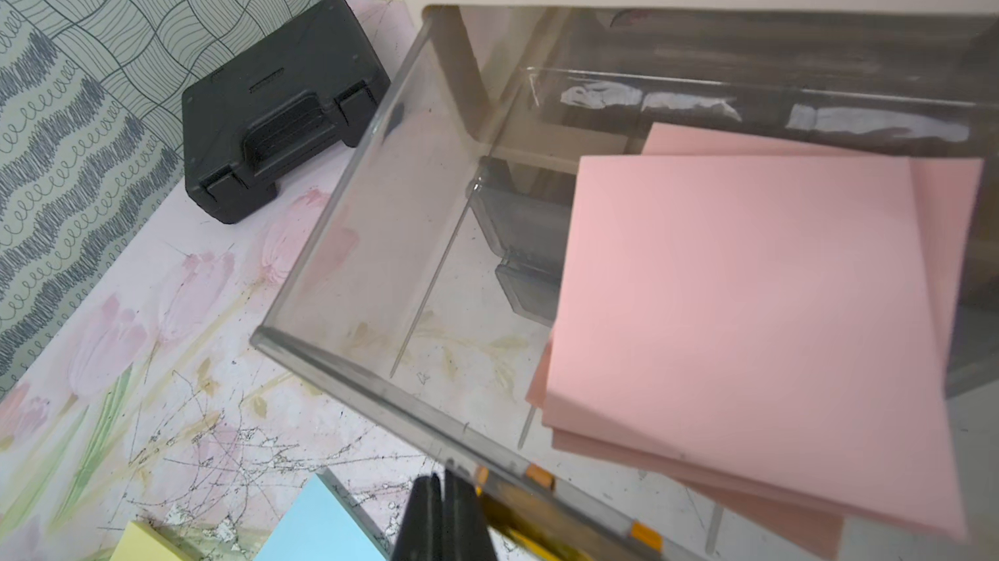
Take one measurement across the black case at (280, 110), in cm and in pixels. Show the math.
Real size ~ 22.5 cm
Edges: (185, 172), (373, 50)
Apparent size = sqrt((373 - 185)**2 + (172 - 50)**2) = 224 px
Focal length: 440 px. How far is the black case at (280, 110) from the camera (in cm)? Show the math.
Depth = focal length * real size / apparent size = 440 * 22.5 / 224 = 44.2 cm
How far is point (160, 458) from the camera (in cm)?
37.7
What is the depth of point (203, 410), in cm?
38.6
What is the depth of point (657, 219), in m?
0.116
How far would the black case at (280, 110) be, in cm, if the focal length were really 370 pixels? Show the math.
Depth = focal length * real size / apparent size = 370 * 22.5 / 224 = 37.2 cm
